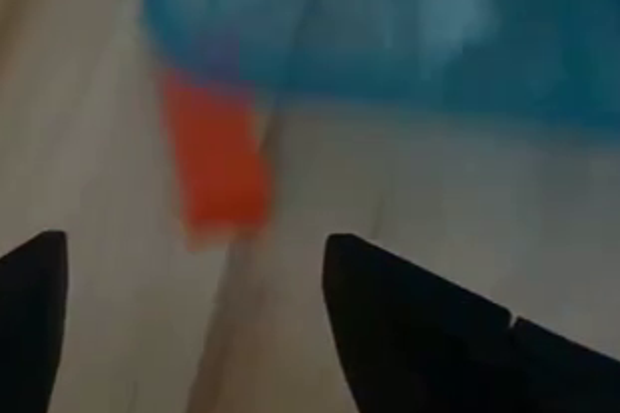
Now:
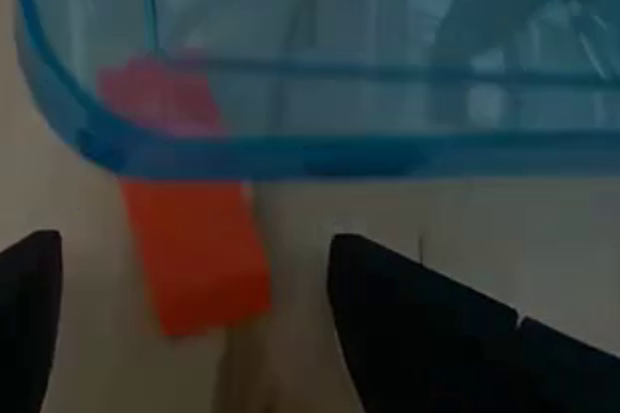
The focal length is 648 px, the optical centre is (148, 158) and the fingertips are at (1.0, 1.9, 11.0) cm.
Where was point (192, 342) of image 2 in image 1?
[209, 237]
